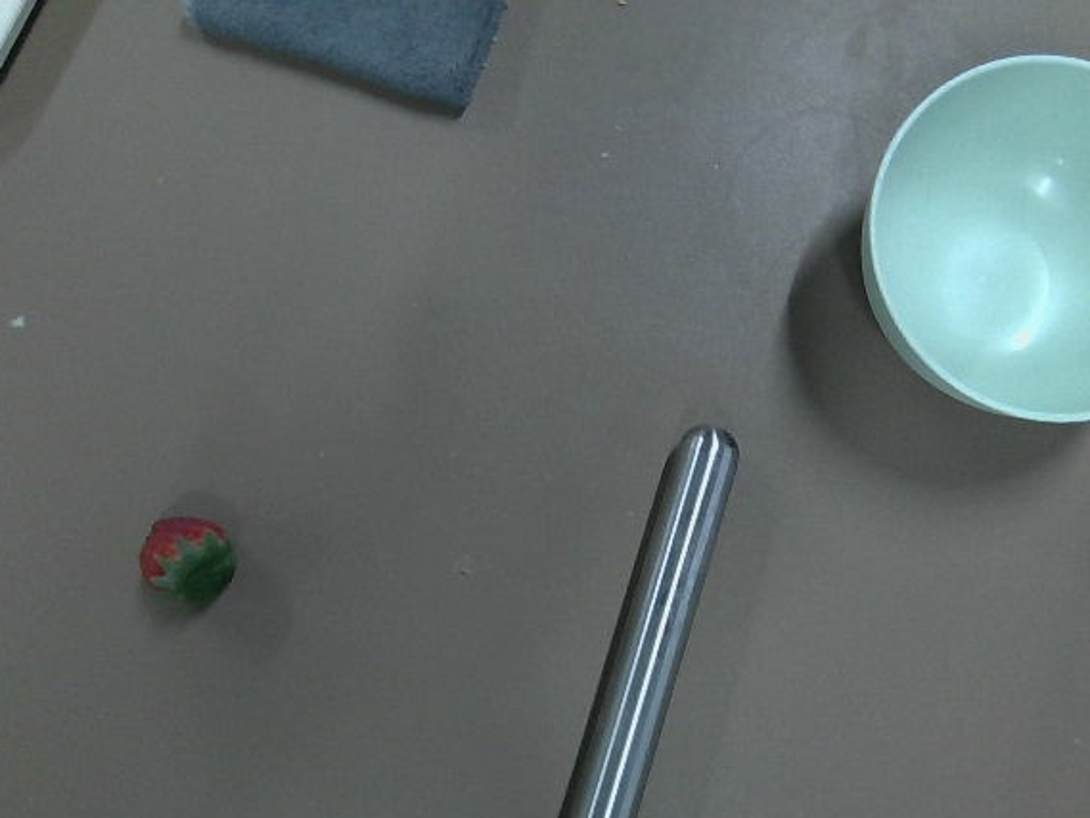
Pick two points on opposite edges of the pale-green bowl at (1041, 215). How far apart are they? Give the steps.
Actual span ~ 13.2 cm
Edges: (1038, 56), (1038, 418)
Apparent span = 418 - 56 = 362 px
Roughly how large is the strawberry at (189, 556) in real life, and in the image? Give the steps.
Actual span ~ 2.9 cm
Edges: (173, 595), (204, 521)
Apparent span = sqrt((204 - 173)**2 + (595 - 521)**2) = 80 px
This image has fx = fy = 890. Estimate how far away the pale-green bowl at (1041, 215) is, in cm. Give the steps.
Distance from the camera = focal length * actual span / apparent span = 890 * 13.2 / 362 = 32.5 cm
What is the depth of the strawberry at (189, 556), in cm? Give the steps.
Distance from the camera = focal length * actual span / apparent span = 890 * 2.9 / 80 = 32.3 cm
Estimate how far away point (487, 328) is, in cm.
36.0
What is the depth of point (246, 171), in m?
0.36
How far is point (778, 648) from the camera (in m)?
0.35
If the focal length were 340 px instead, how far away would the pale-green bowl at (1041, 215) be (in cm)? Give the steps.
Distance from the camera = focal length * actual span / apparent span = 340 * 13.2 / 362 = 12.4 cm
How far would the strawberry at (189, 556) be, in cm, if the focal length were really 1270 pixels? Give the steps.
Distance from the camera = focal length * actual span / apparent span = 1270 * 2.9 / 80 = 46.0 cm
